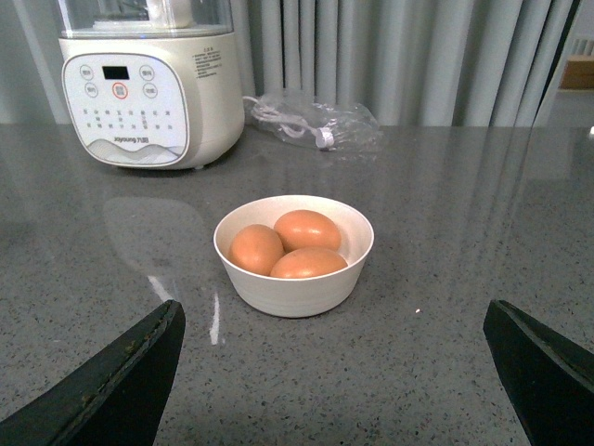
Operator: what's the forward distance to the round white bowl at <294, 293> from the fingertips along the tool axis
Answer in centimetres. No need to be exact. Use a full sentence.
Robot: The remaining forward travel before the fingers are even with the round white bowl at <294, 293> is 11 cm.
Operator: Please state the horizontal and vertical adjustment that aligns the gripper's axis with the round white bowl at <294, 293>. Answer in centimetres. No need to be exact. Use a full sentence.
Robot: In the tool frame, pointing the fingers straight at the round white bowl at <294, 293> calls for a shift of 1 cm to the left and 9 cm down.
